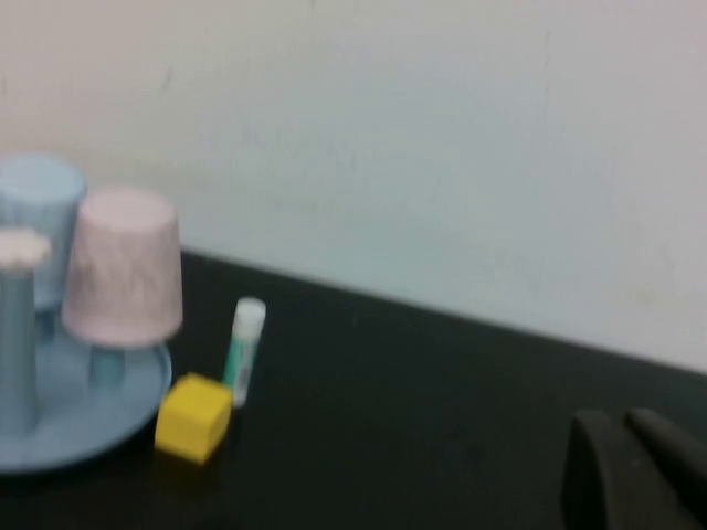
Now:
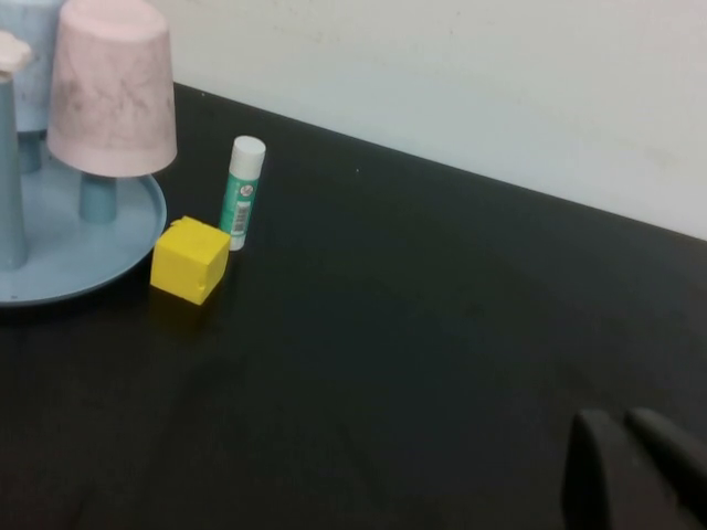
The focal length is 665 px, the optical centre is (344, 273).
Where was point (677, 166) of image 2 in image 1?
[658, 303]
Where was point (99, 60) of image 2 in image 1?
[113, 247]
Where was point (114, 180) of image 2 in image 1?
[122, 350]
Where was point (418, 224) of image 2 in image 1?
[412, 371]
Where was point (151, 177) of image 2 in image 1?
[158, 343]
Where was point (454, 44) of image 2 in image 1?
[435, 205]
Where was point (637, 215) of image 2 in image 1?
[627, 351]
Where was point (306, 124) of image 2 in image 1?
[304, 279]
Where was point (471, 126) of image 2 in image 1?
[457, 275]
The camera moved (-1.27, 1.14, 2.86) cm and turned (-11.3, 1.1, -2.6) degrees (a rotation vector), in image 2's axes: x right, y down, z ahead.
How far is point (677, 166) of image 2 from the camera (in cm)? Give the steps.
In image 1: (658, 303)
Lens distortion: small
With the camera's turn undone = (658, 303) rotated by (11.3, -1.1, 2.6) degrees = (646, 185)
Shift in x = 646 - 677 = -31 px
Pixels from centre = 646 - 344 = 302 px
Depth = (focal length × move right - pixels from centre × move ahead) / shift = (665 × (-1.27) - 302 × 2.86) / (-31) = (-844.55 - 863.72) / (-31) = -1708.27 / (-31) = 55.1 cm
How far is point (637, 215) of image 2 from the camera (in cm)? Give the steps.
In image 1: (627, 351)
Lens distortion: small
With the camera's turn undone = (627, 351) rotated by (11.3, -1.1, 2.6) degrees = (610, 232)
Shift in x = 610 - 637 = -27 px
Pixels from centre = 610 - 344 = 266 px
Depth = (focal length × move right - pixels from centre × move ahead) / shift = (665 × (-1.27) - 266 × 2.86) / (-27) = (-844.55 - 760.76) / (-27) = -1605.31 / (-27) = 59.5 cm
